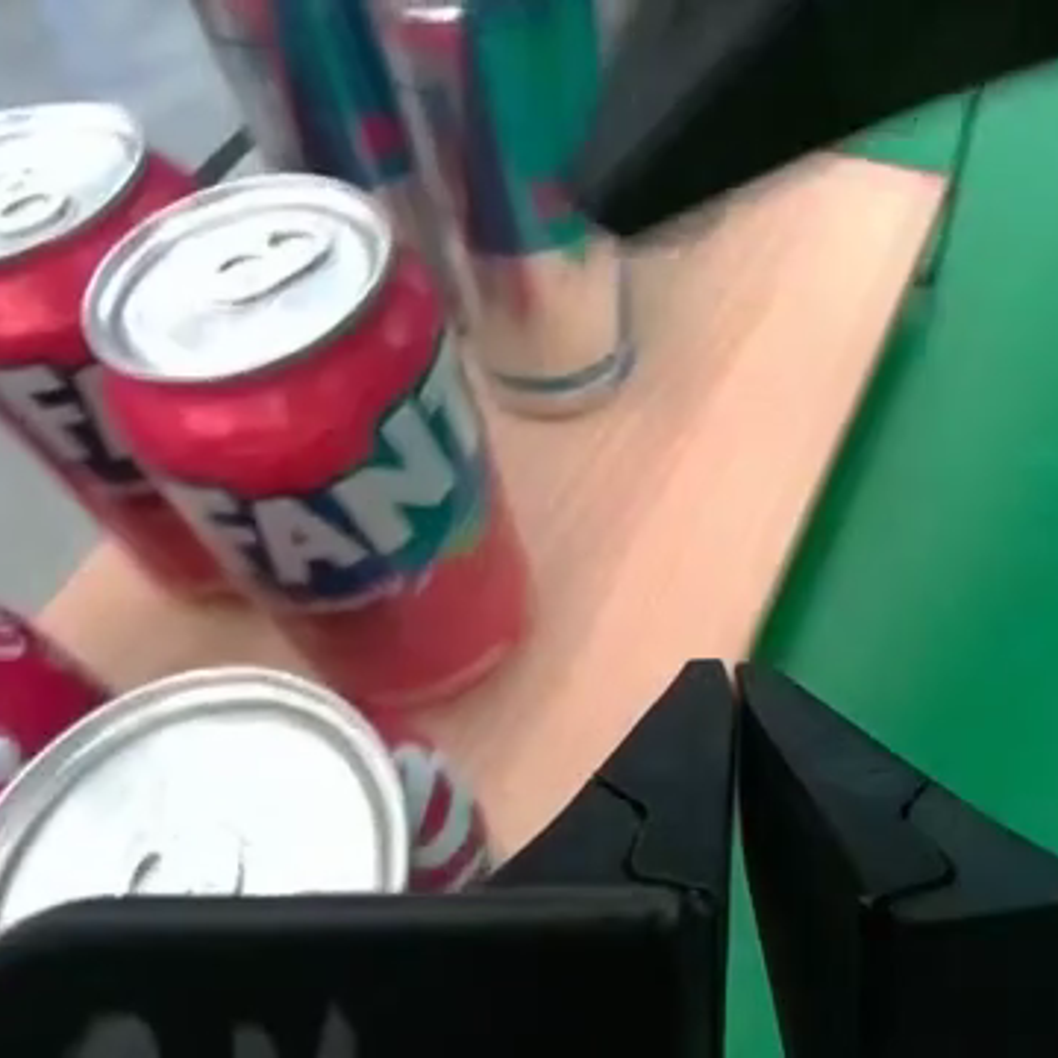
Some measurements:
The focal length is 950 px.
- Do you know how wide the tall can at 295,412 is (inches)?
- around 2.4 inches
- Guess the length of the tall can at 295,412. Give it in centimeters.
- around 12.5 centimeters
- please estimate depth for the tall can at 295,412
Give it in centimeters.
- around 16.2 centimeters
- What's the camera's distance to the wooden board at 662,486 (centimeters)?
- around 28.6 centimeters
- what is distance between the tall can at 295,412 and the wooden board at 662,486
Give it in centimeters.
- around 14.1 centimeters
